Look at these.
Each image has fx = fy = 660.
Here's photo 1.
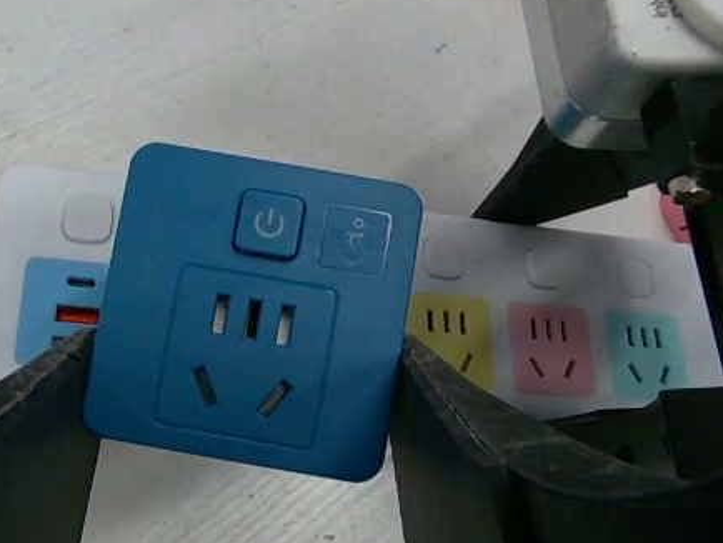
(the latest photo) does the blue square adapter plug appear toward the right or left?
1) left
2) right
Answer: 1
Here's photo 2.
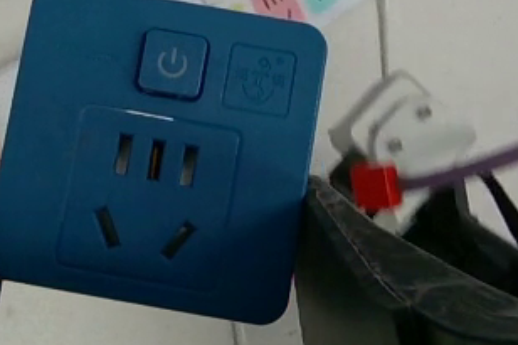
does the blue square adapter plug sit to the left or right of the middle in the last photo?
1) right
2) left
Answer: 2
